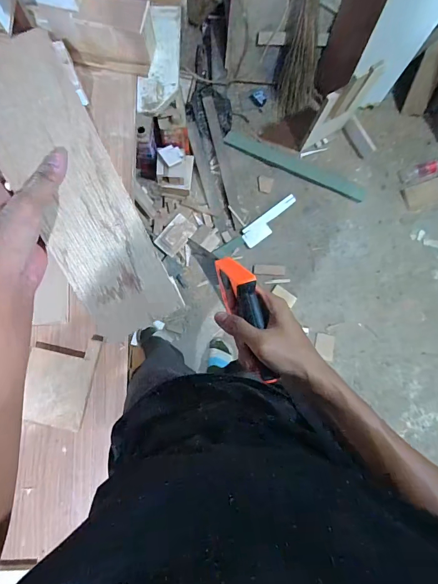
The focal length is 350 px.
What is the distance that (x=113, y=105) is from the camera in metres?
0.741

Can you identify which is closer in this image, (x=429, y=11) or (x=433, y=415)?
(x=429, y=11)

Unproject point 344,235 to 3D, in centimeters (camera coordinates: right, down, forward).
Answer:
(52.1, -23.6, 146.3)

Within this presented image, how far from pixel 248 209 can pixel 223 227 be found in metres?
0.133

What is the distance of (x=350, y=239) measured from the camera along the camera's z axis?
146.1 centimetres

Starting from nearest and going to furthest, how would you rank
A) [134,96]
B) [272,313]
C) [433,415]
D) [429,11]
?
[272,313] → [134,96] → [429,11] → [433,415]

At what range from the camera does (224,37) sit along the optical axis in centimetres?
143.4

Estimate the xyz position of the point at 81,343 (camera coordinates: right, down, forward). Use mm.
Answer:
(-276, 102, 689)

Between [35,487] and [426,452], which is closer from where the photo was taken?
[35,487]

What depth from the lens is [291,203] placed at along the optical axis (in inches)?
57.20

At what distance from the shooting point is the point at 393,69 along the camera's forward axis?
134.8 cm

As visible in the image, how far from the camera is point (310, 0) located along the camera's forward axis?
1236mm

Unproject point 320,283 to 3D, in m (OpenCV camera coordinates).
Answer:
(0.423, -0.035, 1.463)

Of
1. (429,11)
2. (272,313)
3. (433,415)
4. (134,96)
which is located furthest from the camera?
(433,415)

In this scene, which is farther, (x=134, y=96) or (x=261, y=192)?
(x=261, y=192)

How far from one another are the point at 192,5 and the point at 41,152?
1.509 m

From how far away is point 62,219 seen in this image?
1.116 feet

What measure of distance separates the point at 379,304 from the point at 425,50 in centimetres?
95.1

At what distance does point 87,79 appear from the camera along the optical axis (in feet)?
2.456

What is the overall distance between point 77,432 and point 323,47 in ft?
4.953

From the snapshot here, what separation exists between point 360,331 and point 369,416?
117.4 cm

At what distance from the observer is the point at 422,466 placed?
0.353 m

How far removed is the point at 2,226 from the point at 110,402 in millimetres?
483
